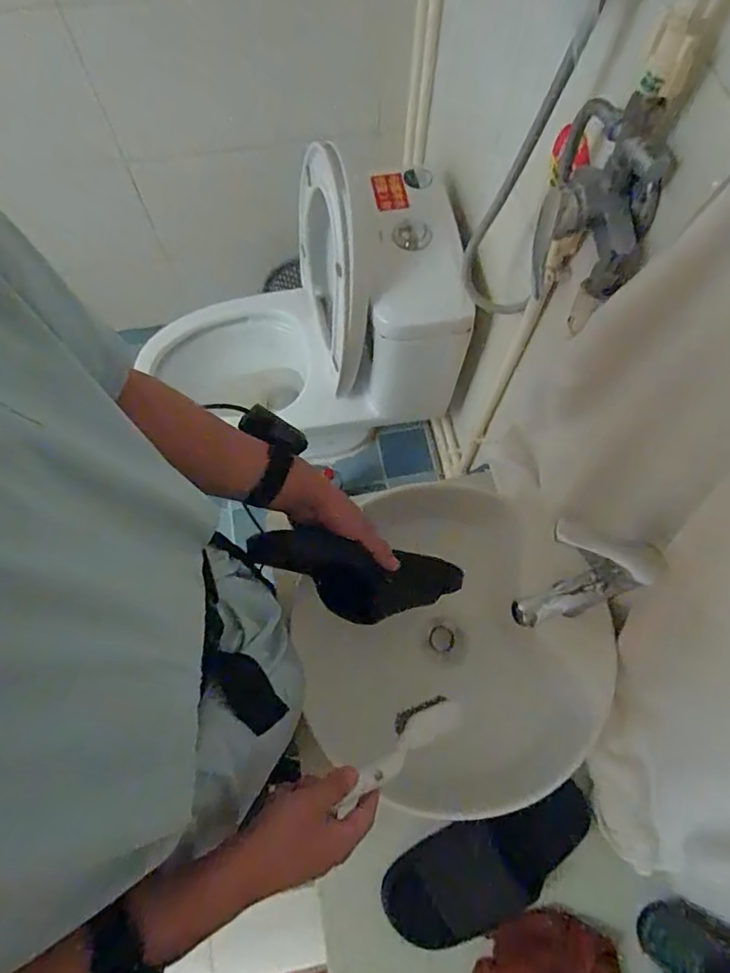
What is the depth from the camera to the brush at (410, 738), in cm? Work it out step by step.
Edge pixels: (334, 811), (459, 708)
Physical size across the line of sight ≈ 16.3 cm
Size in the image = √((459 − 334)² + (811 − 708)²) = 162 px
Focal length ≈ 530 px
Depth = focal length × physical size / size in the image = 530 × 16.3 / 162 = 53.3 cm
